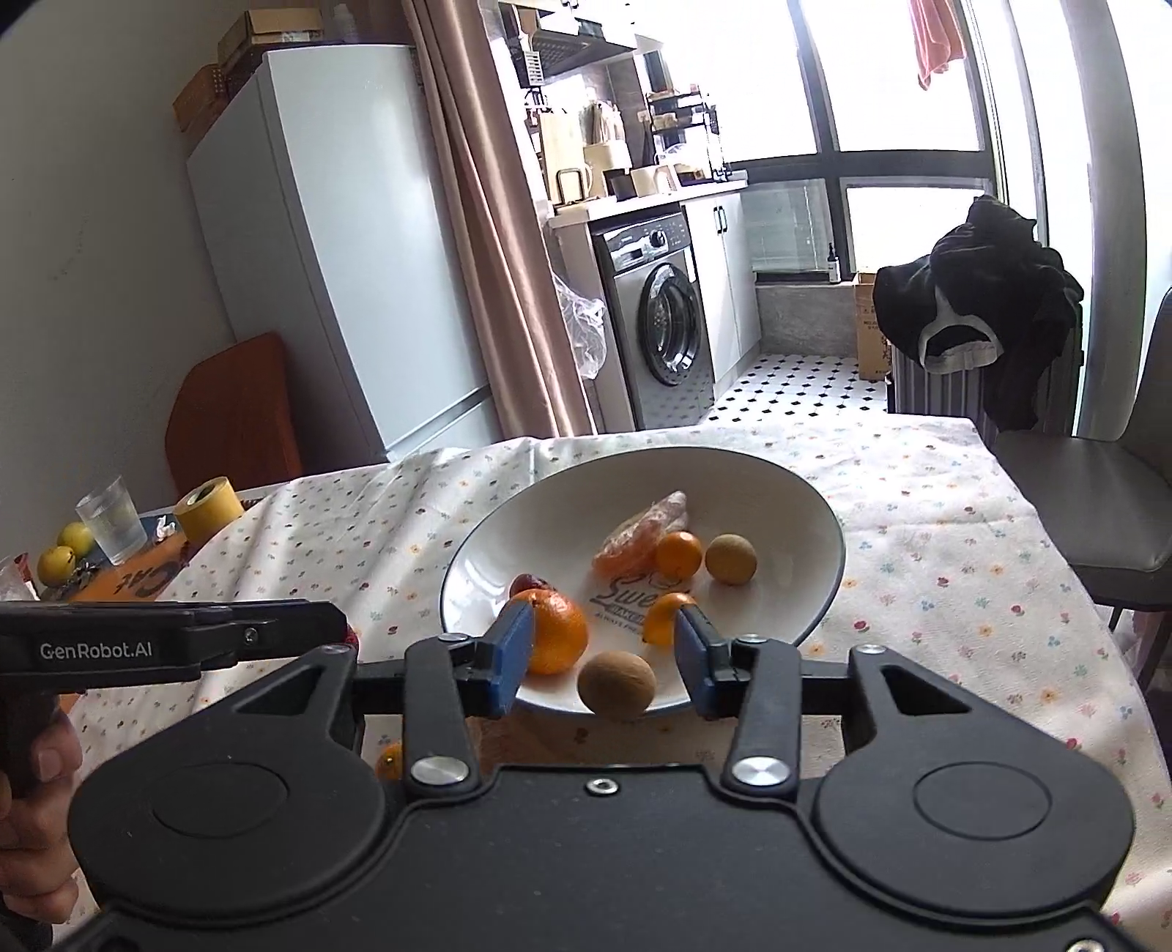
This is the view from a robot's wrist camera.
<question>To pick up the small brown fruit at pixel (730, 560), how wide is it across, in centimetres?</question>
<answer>3 cm</answer>
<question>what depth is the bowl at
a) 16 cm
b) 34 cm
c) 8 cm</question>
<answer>b</answer>
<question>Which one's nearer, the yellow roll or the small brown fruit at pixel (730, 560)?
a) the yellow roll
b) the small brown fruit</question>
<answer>b</answer>
